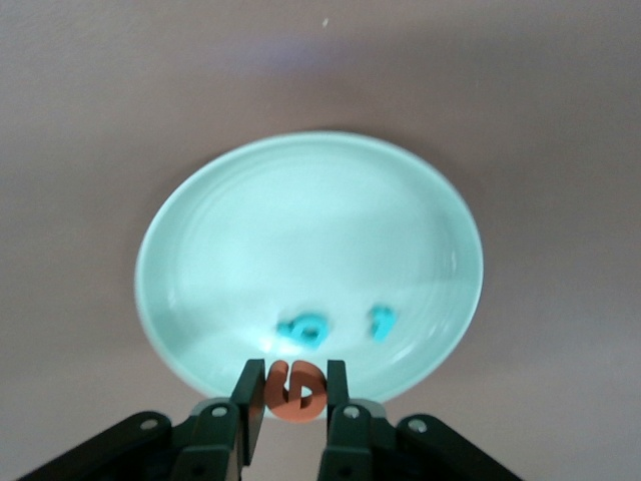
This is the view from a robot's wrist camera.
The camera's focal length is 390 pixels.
Distance, the point at column 42, row 415 to the point at column 157, row 265?
A. 0.127 meters B. 0.190 meters

B

From this vantage point, how far off is the point at column 411, row 427?
A. 0.160 meters B. 0.238 meters C. 0.108 meters

C

Length of the straight line joining the point at column 484, row 274 and the point at column 411, row 427?
A. 0.101 meters B. 0.173 meters

B

Depth estimate for the point at column 171, row 350, please.
A. 0.063 meters B. 0.033 meters C. 0.123 meters D. 0.238 meters

D

Is the distance from the camera to the point at column 157, row 265 greater than the distance to the point at column 484, row 274?
A. No B. Yes

A

